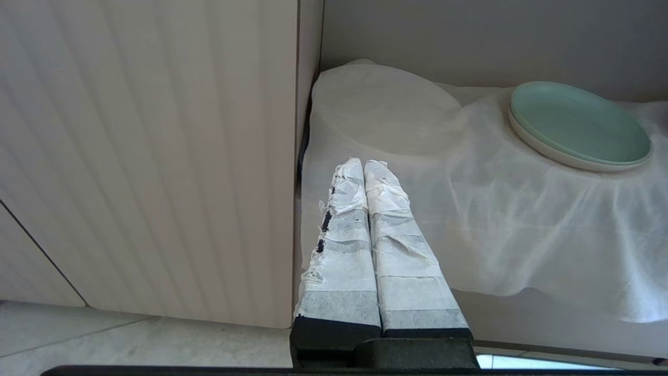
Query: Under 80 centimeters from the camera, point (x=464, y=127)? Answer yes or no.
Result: yes
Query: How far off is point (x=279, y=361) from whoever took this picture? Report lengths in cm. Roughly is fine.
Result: roughly 68 centimeters
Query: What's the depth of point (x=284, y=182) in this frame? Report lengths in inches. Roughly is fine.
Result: roughly 16 inches
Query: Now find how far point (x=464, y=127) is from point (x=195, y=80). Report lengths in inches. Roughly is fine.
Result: roughly 15 inches
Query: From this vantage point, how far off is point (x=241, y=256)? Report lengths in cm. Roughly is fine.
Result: roughly 51 centimeters
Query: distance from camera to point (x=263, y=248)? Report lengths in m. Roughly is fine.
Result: roughly 0.49 meters
